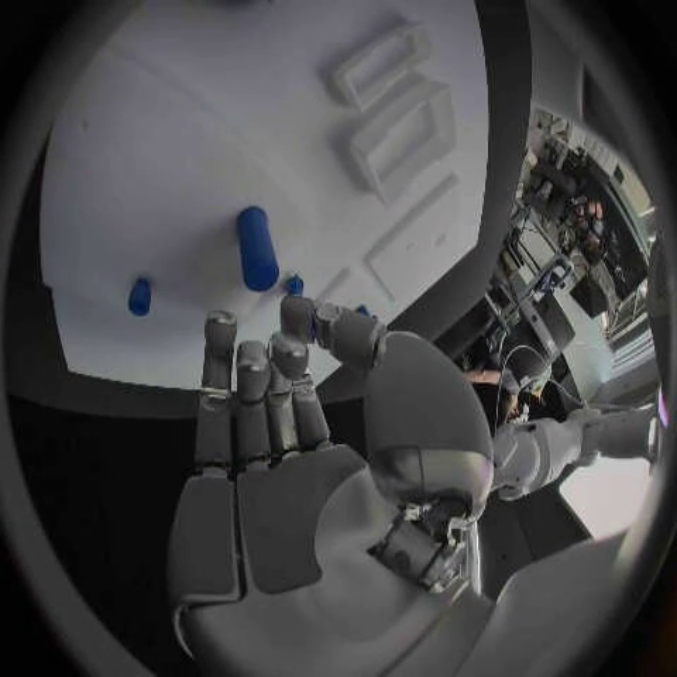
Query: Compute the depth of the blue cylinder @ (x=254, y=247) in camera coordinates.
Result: 7.4 cm
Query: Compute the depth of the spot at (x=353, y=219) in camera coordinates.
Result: 13.6 cm
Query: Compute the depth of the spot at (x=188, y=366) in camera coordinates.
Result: 16.5 cm
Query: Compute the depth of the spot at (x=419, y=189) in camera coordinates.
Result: 13.6 cm
